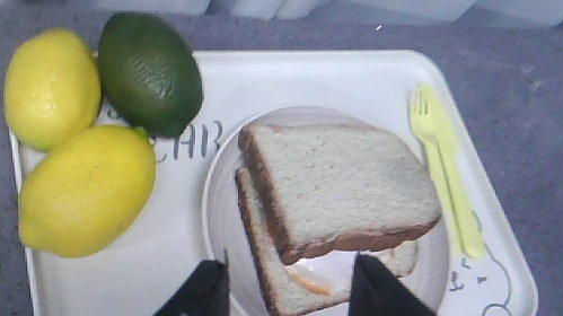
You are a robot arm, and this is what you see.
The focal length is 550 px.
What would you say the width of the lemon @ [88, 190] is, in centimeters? Roughly 5.8 centimeters.
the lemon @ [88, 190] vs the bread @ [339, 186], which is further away The bread.
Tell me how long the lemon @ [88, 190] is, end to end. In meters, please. Roughly 0.089 meters.
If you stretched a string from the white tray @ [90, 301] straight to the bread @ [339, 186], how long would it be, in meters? Roughly 0.172 meters.
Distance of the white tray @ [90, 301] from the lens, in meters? Roughly 0.327 meters.
